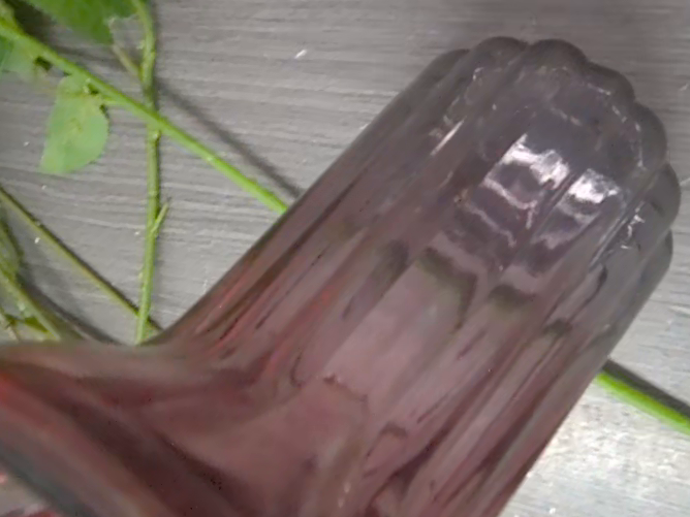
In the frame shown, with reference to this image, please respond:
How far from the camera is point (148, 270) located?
1.114 feet

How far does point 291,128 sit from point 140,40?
83 millimetres

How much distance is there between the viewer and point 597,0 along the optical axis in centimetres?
23.3

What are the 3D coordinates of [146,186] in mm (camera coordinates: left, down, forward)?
(93, -33, 333)

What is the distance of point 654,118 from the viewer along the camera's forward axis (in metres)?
0.231

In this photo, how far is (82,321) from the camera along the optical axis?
36.9 cm

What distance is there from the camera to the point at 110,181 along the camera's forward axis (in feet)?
1.118

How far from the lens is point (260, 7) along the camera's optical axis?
11.28 inches

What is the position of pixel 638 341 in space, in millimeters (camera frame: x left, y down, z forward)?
(-110, 29, 257)

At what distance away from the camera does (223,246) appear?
0.323 metres

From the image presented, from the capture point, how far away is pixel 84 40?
326 mm

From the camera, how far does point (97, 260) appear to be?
356 mm

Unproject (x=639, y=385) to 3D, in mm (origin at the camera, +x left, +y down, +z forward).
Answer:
(-112, 44, 260)
